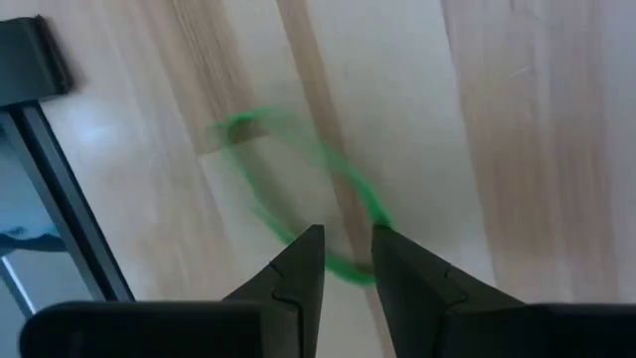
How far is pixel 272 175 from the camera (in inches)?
4.44

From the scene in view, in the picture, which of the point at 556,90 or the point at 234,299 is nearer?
the point at 234,299

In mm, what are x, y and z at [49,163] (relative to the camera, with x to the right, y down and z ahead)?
(-108, -7, 128)

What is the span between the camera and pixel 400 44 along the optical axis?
0.309 ft

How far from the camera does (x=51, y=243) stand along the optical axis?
13.8 cm

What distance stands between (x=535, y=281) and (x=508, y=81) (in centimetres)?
6.7

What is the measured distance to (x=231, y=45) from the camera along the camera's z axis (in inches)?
4.07

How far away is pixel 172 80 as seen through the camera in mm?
110

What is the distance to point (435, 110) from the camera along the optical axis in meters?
0.098

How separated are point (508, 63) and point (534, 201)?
0.140 feet

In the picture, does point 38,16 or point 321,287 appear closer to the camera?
point 321,287

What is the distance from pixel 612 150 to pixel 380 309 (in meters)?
0.089

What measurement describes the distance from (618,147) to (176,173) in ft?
0.465

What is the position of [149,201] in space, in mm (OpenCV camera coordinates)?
(-67, 8, 126)

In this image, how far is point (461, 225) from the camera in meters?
0.106

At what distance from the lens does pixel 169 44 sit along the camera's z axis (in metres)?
0.107

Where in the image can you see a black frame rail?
(60,189)
